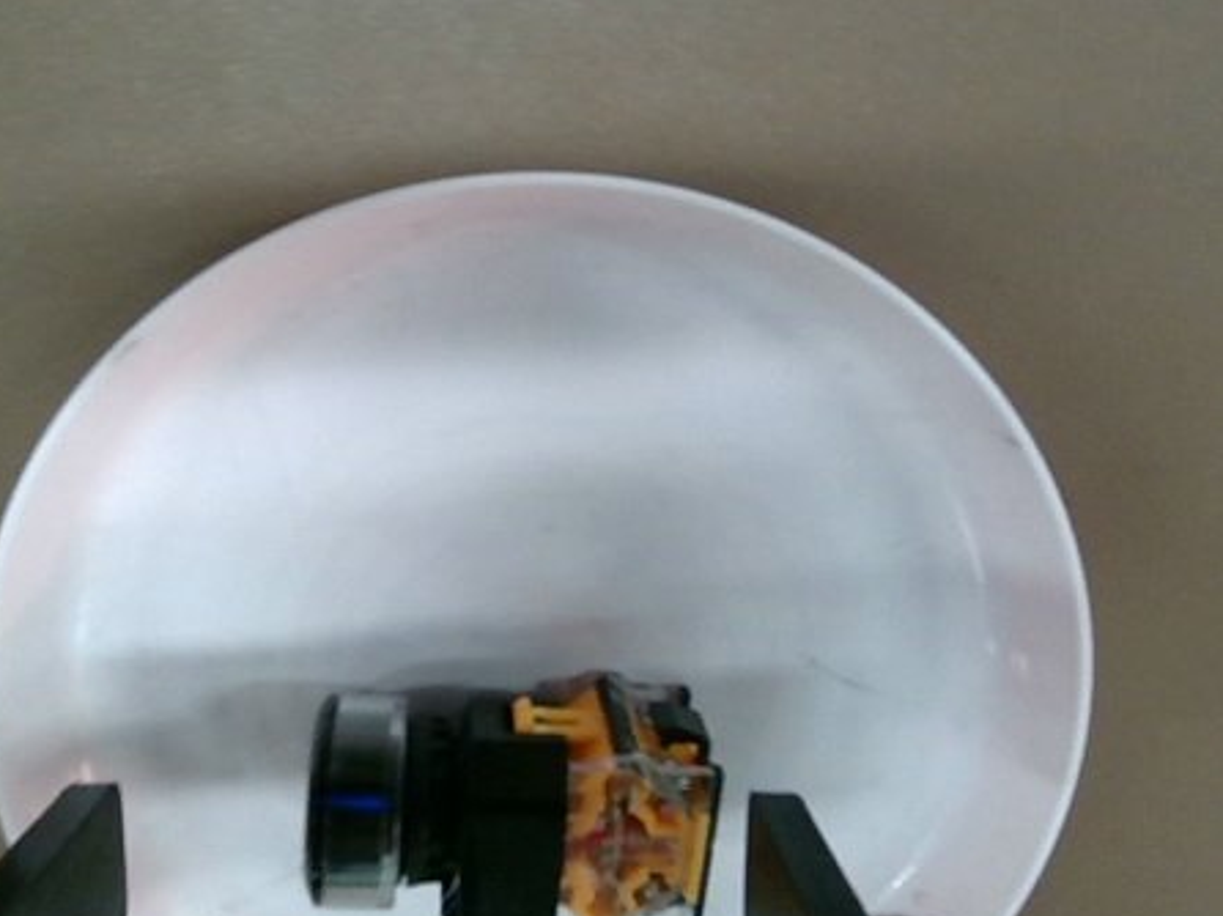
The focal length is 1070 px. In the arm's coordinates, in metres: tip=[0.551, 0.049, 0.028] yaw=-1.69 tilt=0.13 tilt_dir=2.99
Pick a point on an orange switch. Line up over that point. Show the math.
Orange switch: at (508, 824)
Going straight down, the gripper lands at: (446, 788)
Error right in the image ≈ 0.011 m
Error up in the image ≈ -0.004 m
Image right, in the arm's axes = (cos(yaw), sin(yaw)) = (cos(-1.69), sin(-1.69)) = (-0.119, -0.993)
Image up, in the arm's axes = (-sin(yaw), cos(yaw)) = (0.993, -0.119)
Move = error right · image right + error up · image up = 0.011 · (-0.119, -0.993) + (-0.004) · (0.993, -0.119) = (-0.005, -0.010) m
Goal = tip + move = (0.551, 0.049) + (-0.005, -0.010) = (0.546, 0.039) m
Distance to move = √((-0.005)² + (-0.010)²) = 0.011 m
Lined up before moving (within 0.02 m)? 0.011 < 0.02, so yes
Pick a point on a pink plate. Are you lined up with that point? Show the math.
Pink plate: at (536, 401)
Going straight down, the gripper lands at: (446, 788)
Error right in the image ≈ 0.016 m
Error up in the image ≈ 0.058 m
Image right, in the arm's axes = (cos(yaw), sin(yaw)) = (cos(-1.69), sin(-1.69)) = (-0.119, -0.993)
Image up, in the arm's axes = (-sin(yaw), cos(yaw)) = (0.993, -0.119)
Move = error right · image right + error up · image up = 0.016 · (-0.119, -0.993) + 0.058 · (0.993, -0.119) = (0.056, -0.023) m
Goal = tip + move = (0.551, 0.049) + (0.056, -0.023) = (0.607, 0.026) m
Distance to move = √(0.056² + (-0.023)²) = 0.061 m
Lined up (within 0.02 m)? 0.061 ≥ 0.02, so no
